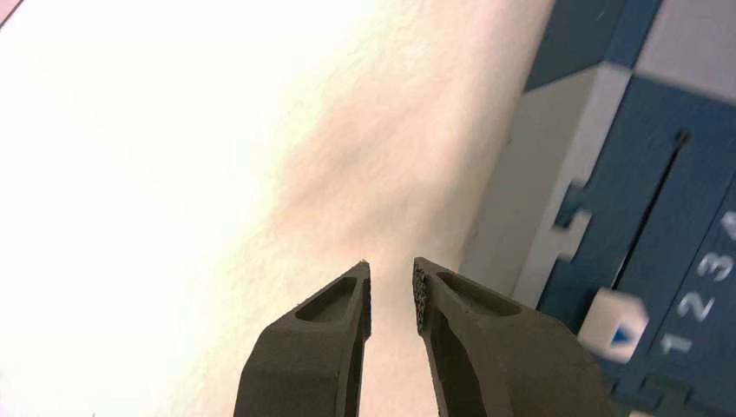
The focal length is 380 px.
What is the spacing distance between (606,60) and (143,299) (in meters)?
0.273

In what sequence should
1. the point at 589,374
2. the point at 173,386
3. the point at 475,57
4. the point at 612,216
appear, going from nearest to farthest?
the point at 589,374
the point at 612,216
the point at 475,57
the point at 173,386

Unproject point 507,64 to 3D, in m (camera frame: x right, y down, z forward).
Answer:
(0.076, -0.079, 0.202)

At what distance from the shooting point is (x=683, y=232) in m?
0.124

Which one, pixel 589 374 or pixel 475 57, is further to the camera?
pixel 475 57

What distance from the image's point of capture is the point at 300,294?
23.3cm

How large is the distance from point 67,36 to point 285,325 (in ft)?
0.788

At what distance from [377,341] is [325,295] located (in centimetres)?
14.5

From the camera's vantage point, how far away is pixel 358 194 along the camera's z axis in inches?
8.64

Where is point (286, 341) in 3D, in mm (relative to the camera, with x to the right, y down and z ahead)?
(-17, 27, 78)

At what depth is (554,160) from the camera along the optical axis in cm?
13.3

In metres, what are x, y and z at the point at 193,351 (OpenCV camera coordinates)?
(-0.113, 0.093, 0.245)

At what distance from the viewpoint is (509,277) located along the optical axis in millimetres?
141

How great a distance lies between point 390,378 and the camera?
9.36 inches

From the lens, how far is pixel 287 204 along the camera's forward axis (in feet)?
0.734

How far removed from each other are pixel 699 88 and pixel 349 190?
0.512ft

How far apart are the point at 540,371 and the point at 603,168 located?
82mm

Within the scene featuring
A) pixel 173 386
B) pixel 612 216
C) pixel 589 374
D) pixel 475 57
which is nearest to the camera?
pixel 589 374

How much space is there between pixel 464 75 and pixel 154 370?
27.0 cm

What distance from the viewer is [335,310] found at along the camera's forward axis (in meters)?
0.094

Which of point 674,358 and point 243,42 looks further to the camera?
point 243,42

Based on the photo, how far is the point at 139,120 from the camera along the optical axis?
0.222 meters

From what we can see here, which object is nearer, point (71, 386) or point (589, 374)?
point (589, 374)
